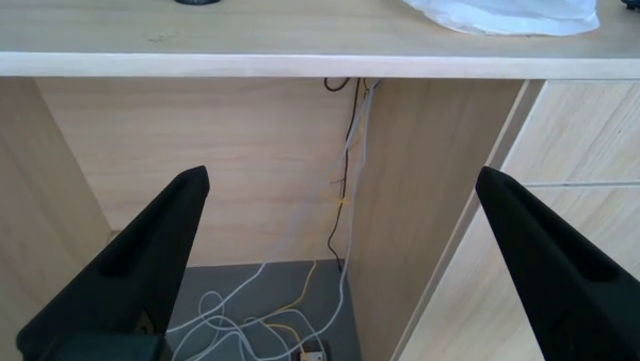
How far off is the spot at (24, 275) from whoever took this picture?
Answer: approximately 70.1 centimetres
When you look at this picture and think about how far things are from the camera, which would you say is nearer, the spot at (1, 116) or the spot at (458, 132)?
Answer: the spot at (458, 132)
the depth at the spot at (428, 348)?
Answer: approximately 68.7 centimetres
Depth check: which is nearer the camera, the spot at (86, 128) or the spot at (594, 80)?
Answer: the spot at (594, 80)
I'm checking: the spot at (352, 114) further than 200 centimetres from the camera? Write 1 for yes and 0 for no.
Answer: 0
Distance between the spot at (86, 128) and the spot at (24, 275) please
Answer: approximately 33.6 centimetres
